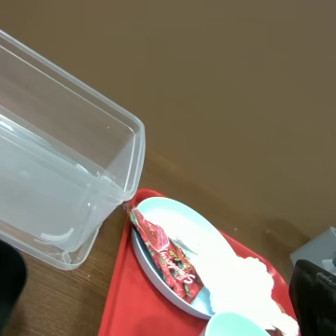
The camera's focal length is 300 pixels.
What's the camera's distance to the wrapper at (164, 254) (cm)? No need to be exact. Estimated at 36 centimetres.
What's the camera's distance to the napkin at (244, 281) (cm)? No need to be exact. Estimated at 37 centimetres.
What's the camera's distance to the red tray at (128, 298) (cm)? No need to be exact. Estimated at 30 centimetres.
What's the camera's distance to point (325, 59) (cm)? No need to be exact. Estimated at 55 centimetres.
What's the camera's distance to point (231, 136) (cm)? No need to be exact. Estimated at 62 centimetres.
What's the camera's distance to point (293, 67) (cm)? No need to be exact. Estimated at 55 centimetres.
